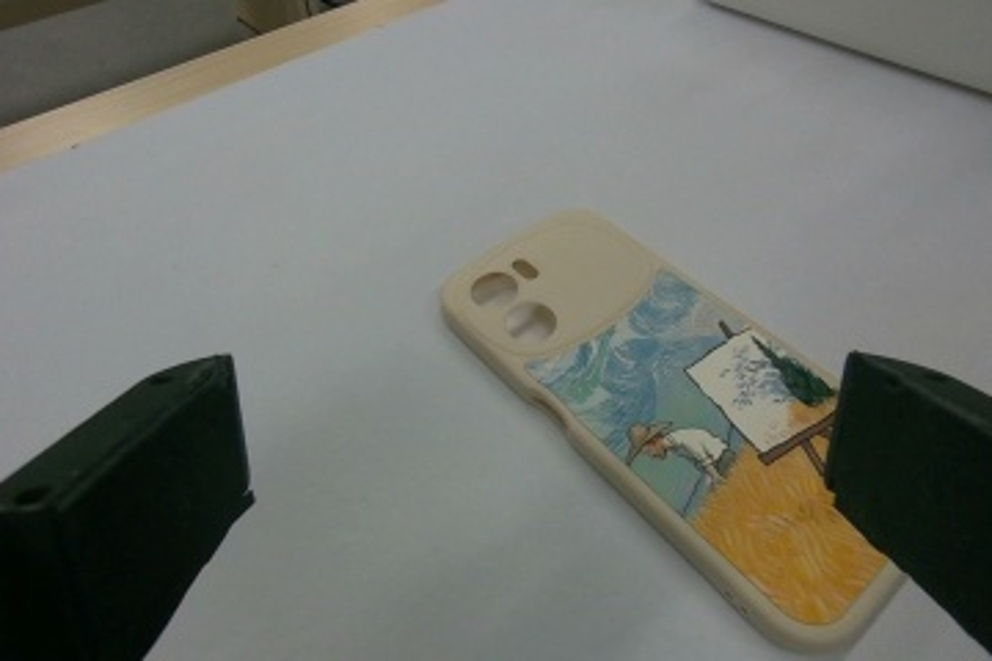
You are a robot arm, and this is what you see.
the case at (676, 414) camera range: 19.4 centimetres
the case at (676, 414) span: 17.1 centimetres
